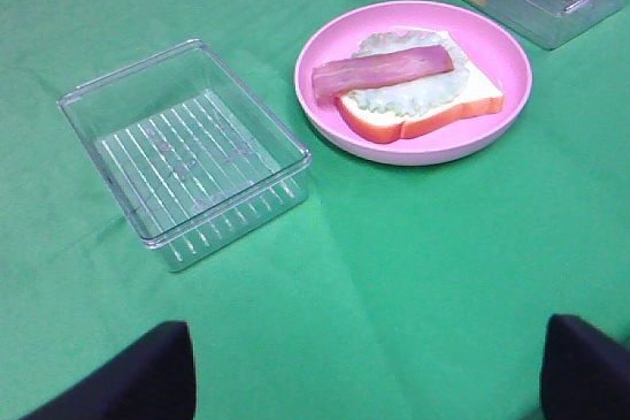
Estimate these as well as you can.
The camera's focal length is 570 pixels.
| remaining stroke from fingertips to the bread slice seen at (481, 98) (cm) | 39 |
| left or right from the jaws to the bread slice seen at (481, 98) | right |
